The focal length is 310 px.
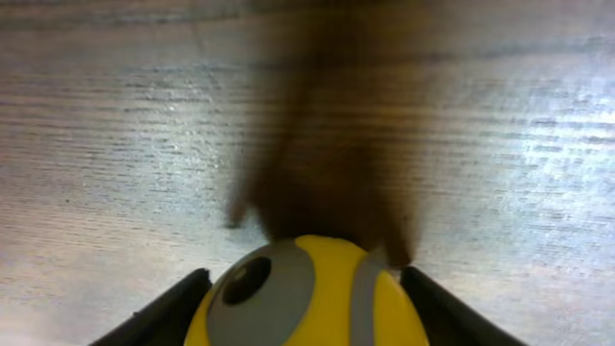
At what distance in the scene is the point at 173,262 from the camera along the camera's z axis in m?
0.117

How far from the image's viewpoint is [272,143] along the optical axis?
0.235 feet

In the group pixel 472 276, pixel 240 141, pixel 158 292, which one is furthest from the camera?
pixel 158 292

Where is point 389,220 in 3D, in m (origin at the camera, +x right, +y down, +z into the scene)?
(0.021, 0.012, 0.083)

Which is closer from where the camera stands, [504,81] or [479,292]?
[504,81]

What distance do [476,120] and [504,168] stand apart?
0.015m

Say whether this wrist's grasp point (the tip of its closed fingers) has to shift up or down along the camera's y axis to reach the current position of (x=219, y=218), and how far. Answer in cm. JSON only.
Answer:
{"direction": "up", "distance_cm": 2.0}

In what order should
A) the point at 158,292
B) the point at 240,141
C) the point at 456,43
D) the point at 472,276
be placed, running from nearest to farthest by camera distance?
the point at 456,43 < the point at 240,141 < the point at 472,276 < the point at 158,292

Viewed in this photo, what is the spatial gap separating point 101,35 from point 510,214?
98 millimetres

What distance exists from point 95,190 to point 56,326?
0.561ft

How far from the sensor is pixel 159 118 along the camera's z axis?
0.235 ft

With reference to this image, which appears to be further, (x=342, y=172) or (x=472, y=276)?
(x=472, y=276)

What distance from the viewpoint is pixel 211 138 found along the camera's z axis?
0.073 meters

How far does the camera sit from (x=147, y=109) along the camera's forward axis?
0.231 ft

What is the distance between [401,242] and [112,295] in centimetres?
14.0

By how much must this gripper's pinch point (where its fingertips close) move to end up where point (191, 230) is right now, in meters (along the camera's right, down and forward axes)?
(-0.037, -0.016, 0.005)

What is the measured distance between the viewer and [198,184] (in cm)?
8.5

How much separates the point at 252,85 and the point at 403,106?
0.098 feet

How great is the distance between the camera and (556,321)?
105 millimetres

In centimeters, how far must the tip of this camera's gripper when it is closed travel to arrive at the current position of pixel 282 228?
1.9

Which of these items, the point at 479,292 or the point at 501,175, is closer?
the point at 501,175

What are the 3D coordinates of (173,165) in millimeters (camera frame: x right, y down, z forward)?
(-35, -2, 81)

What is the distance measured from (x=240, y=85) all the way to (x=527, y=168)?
62 mm

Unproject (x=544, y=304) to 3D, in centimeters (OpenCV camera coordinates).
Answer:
(7.5, 4.2, 9.9)

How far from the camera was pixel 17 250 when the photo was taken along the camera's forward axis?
131mm

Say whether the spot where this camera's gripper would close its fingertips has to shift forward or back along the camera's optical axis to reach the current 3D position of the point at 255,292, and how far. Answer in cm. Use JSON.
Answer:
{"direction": "back", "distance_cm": 2.4}

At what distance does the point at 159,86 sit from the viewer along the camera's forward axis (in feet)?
0.216
